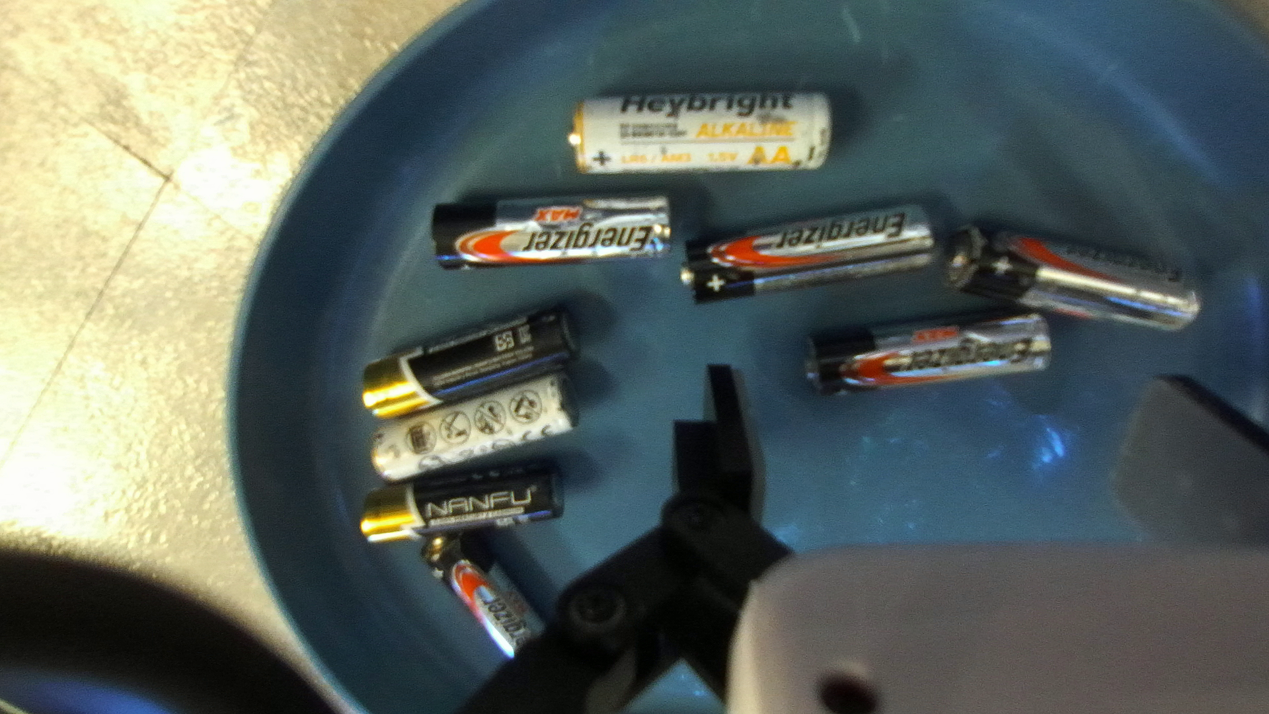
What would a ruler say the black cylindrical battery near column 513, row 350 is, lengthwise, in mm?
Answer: Lengthwise, the black cylindrical battery near column 513, row 350 comes in at around 50 mm.
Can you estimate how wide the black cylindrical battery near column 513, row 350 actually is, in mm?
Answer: The black cylindrical battery near column 513, row 350 is roughly 14 mm across.
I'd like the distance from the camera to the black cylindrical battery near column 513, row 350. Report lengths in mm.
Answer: The black cylindrical battery near column 513, row 350 lies at roughly 154 mm from the camera.
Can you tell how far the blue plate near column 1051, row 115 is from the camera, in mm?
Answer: From the look of it, the blue plate near column 1051, row 115 is 141 mm from the camera.
